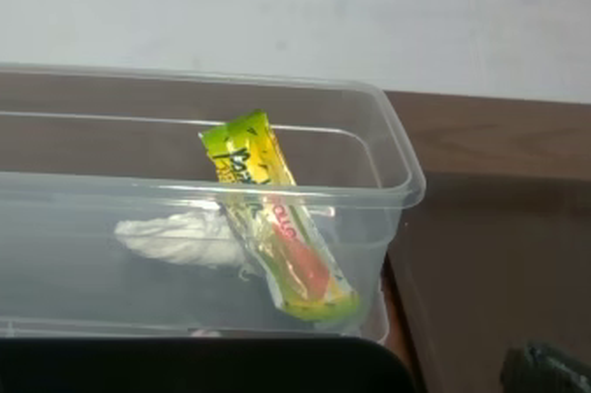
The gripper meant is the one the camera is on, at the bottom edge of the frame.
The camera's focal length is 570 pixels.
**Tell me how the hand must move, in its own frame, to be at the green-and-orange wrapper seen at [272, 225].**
0.012 metres right, 0.064 metres down, 0.153 metres forward

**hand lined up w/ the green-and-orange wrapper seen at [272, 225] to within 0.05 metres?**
no

